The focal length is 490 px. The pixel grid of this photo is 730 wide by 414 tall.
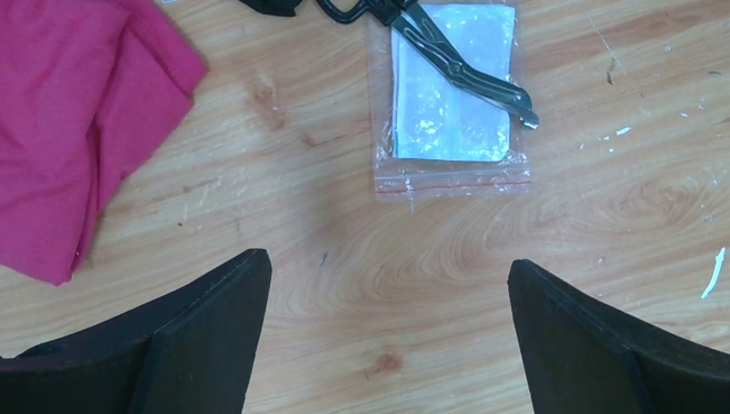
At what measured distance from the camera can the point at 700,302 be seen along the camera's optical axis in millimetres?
288

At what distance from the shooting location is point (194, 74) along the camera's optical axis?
0.27m

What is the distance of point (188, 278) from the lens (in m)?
0.29

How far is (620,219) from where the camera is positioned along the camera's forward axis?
0.28 metres

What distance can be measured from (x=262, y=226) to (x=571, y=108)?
19.4 centimetres

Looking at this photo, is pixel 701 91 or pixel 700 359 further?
pixel 701 91

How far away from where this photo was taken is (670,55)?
27.3cm

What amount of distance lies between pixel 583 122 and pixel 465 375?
0.17 meters

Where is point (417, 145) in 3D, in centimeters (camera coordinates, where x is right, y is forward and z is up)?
(3.0, 27.6, 3.5)

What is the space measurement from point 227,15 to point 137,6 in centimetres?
4.7

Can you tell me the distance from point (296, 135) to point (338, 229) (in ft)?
0.20

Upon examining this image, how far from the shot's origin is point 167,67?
0.27 m

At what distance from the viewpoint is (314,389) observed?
298mm

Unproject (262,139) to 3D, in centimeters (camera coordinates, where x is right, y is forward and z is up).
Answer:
(-5.9, 28.3, 3.9)

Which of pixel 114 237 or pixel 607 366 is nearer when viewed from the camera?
pixel 607 366

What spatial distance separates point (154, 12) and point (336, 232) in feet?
0.52

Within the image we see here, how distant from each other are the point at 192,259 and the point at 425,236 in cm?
13.9

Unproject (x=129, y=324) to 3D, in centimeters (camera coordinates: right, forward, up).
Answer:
(-4.2, 8.9, -2.1)

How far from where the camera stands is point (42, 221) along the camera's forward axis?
265mm

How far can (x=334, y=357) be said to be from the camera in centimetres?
29.6

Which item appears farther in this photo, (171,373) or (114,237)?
(114,237)
